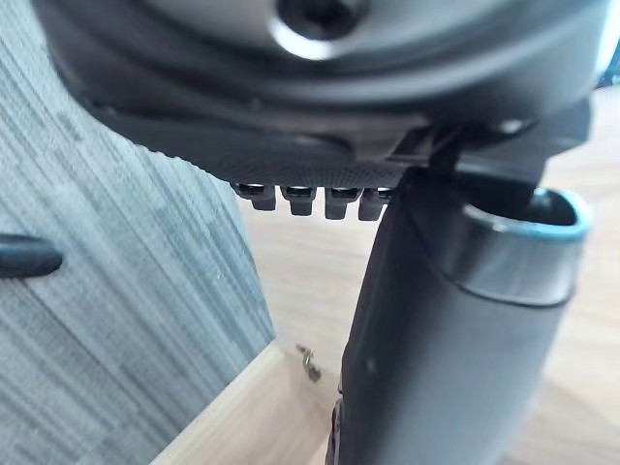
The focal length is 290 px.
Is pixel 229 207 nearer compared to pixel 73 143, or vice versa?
pixel 73 143

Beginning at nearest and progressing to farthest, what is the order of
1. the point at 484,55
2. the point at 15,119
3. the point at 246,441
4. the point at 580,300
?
the point at 484,55, the point at 580,300, the point at 15,119, the point at 246,441

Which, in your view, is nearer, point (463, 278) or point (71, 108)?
point (463, 278)

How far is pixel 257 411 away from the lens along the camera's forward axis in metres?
0.694

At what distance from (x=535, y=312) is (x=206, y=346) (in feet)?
2.476

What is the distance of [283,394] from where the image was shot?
0.743 m

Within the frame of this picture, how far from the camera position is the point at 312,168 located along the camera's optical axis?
0.063m

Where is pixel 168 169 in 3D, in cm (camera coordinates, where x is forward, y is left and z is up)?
(60.6, 32.4, 16.6)

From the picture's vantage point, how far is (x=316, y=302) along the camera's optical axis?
0.580m

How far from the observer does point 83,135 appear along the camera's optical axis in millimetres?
505

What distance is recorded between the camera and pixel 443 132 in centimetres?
4.7

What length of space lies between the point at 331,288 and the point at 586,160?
38.6cm

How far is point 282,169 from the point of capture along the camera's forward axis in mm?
67

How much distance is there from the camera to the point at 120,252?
561 mm

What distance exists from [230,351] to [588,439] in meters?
0.683

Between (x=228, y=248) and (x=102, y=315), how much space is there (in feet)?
0.918

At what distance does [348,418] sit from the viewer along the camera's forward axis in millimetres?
65

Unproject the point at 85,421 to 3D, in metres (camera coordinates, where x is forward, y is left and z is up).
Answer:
(0.534, 0.444, -0.327)

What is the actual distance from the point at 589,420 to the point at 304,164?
441mm

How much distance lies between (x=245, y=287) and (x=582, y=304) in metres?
0.662

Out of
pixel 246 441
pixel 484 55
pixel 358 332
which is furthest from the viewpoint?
pixel 246 441

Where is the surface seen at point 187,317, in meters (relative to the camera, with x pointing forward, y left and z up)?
(0.658, 0.308, -0.158)

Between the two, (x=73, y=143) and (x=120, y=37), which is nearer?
(x=120, y=37)
